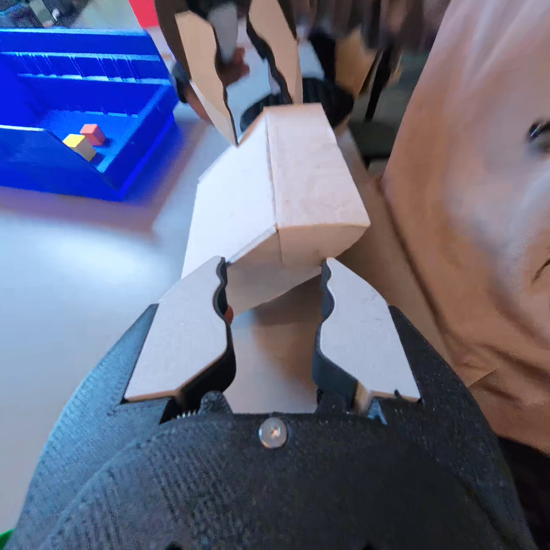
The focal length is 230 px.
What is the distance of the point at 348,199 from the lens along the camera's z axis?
0.133 metres

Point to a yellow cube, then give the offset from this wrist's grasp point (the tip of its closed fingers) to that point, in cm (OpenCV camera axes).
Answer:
[78,142], offset (-27.6, -17.7, 17.9)

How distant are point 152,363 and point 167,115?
1.305 feet

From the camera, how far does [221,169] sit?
0.691 ft

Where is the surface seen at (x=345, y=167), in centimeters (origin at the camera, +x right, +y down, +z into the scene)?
(4.6, -7.0, 15.2)

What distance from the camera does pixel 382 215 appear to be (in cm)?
27.7

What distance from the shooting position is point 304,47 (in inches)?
18.91

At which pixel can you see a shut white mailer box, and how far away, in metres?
(309, 178), 0.145 metres

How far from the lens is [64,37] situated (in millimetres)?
322

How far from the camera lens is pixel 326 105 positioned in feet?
1.148

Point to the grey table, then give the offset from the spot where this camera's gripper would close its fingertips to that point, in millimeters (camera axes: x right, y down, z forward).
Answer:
(74, 282), offset (-219, 18, 109)

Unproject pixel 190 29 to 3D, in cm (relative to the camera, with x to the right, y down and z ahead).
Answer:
(-6.5, -19.1, 17.9)

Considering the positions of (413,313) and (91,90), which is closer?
(413,313)

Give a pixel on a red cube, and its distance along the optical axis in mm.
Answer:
[93, 133], 344 mm

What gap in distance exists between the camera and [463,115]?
0.229 m

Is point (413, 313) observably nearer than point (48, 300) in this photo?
Yes

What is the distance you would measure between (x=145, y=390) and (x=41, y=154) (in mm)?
321

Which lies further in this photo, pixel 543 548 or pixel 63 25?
pixel 63 25

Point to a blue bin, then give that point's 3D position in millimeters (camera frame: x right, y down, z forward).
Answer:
(89, 71), at (-283, -310, 352)

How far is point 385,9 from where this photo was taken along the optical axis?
0.290m

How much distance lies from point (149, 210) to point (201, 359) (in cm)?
28.9

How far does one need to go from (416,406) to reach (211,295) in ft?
0.251
